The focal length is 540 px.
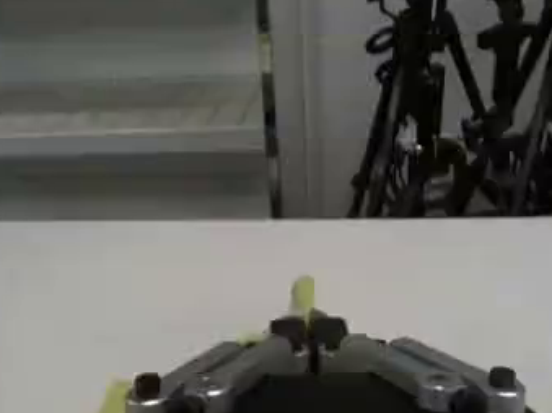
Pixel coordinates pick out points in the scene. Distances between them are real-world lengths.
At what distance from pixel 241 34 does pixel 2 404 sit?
3.345ft

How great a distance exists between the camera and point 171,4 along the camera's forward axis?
1.175m

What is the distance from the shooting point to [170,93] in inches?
44.72

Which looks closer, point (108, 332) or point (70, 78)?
point (108, 332)

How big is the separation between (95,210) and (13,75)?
36.8 cm

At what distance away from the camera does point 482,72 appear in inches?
46.37

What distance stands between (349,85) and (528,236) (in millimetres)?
975

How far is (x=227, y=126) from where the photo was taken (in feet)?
3.115

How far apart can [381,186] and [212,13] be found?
1.748ft

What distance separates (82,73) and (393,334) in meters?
1.153

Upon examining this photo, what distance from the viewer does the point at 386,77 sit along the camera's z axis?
1.009 metres

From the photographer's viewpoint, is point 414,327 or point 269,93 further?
point 269,93

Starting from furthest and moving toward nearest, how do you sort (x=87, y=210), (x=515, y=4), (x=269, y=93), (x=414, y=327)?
(x=87, y=210) → (x=515, y=4) → (x=269, y=93) → (x=414, y=327)

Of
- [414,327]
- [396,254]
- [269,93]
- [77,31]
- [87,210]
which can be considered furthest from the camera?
[87,210]

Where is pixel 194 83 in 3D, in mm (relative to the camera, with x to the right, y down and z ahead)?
(-176, -267, 1183)

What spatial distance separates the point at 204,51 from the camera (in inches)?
47.55

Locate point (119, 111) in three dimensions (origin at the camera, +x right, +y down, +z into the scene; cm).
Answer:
(-29.7, -18.1, 104.1)

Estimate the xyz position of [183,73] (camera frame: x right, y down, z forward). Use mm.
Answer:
(-209, -300, 1234)

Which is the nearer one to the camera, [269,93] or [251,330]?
[251,330]

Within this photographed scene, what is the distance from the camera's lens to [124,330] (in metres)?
0.330

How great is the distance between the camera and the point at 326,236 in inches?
16.23

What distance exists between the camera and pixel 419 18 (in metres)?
0.895

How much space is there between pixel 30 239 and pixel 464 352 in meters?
0.347
